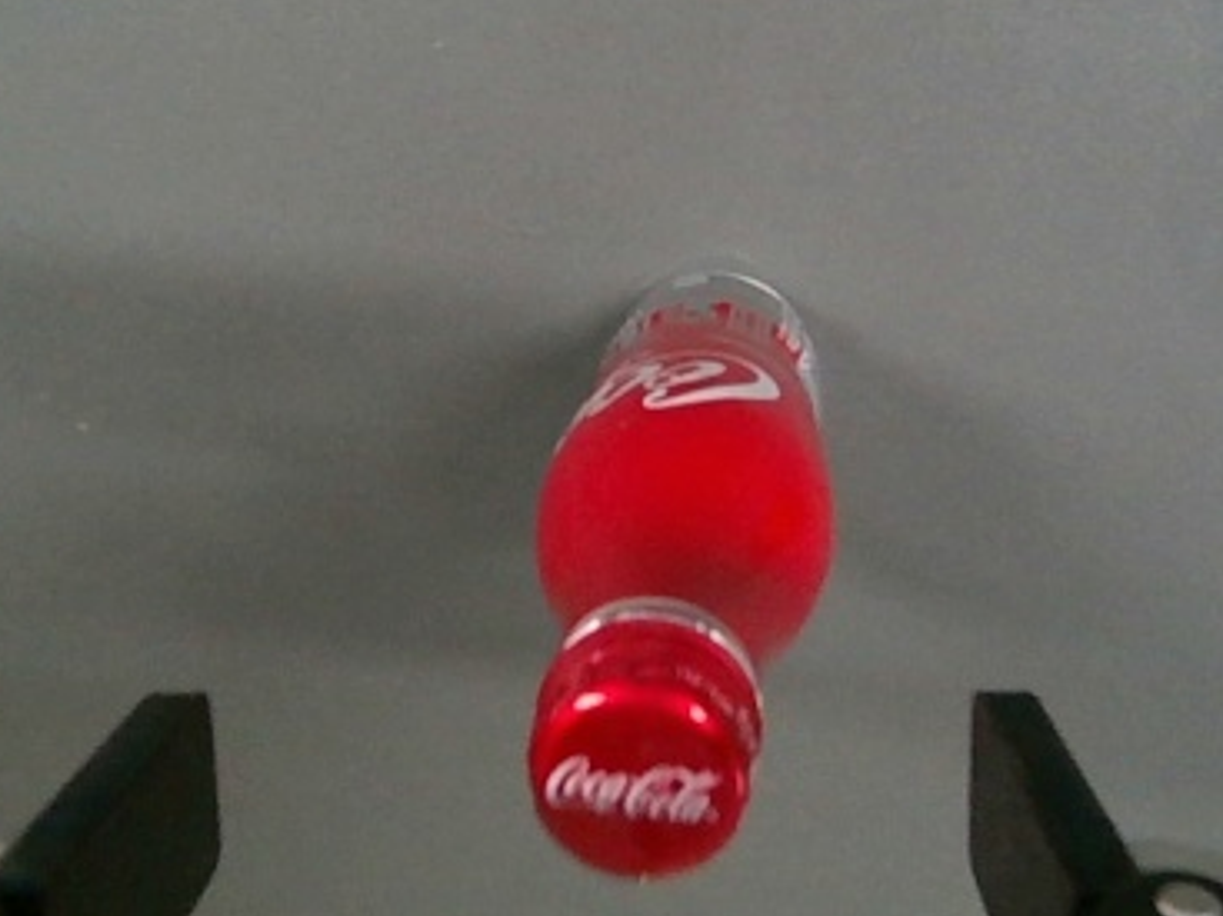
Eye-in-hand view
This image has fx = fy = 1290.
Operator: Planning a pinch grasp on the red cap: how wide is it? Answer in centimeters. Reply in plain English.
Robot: Close to 2.5 cm.
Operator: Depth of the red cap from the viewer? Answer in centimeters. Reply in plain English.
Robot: Roughly 14.5 cm.
